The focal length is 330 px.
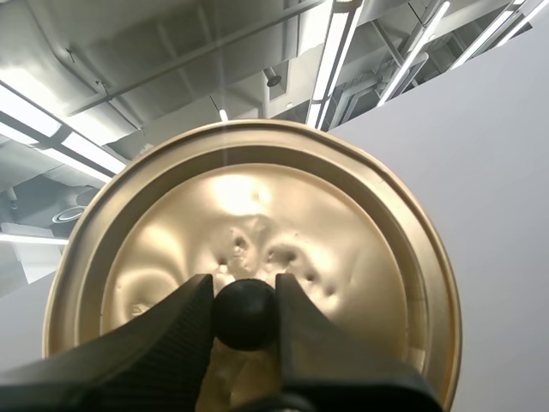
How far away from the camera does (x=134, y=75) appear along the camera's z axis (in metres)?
1.646

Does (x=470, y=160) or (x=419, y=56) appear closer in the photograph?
(x=470, y=160)

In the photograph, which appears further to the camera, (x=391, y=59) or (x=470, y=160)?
(x=391, y=59)

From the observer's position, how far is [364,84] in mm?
3260

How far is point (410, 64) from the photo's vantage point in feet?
9.461

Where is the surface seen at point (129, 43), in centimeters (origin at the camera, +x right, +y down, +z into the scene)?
(-67.0, -71.4, 146.8)

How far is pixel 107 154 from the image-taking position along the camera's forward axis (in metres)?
1.971

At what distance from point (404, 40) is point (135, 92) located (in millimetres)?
2521

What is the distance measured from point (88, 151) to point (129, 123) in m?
0.300

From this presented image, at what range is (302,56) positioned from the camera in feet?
8.616

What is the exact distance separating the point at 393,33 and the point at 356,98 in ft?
2.164

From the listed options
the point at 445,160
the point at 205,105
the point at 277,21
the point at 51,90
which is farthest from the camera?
the point at 205,105

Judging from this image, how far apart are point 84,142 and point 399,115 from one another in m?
1.761

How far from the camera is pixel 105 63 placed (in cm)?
150.1

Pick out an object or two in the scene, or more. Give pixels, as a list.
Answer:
- gold lid [342,239]

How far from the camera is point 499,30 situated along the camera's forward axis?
257.5 cm

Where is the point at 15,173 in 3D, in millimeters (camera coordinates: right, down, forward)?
(-1632, -184, 2027)

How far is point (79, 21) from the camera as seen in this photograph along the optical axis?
127.5 cm
